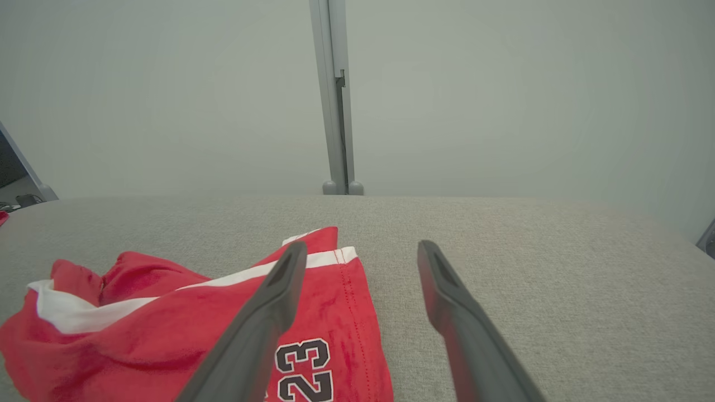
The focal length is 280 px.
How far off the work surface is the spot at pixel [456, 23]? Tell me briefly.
It's 22.3 centimetres up.
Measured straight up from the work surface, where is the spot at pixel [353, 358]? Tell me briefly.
Its height is 2.5 centimetres.
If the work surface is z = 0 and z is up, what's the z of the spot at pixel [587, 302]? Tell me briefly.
Its height is 0.0 centimetres.
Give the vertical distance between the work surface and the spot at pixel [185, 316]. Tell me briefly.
It's 5.4 centimetres up.
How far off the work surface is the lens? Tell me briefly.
It's 18.2 centimetres up.
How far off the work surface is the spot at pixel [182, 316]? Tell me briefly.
It's 5.5 centimetres up.
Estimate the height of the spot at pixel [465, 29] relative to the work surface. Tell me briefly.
Its height is 21.4 centimetres.
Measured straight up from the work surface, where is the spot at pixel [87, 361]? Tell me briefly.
Its height is 5.1 centimetres.
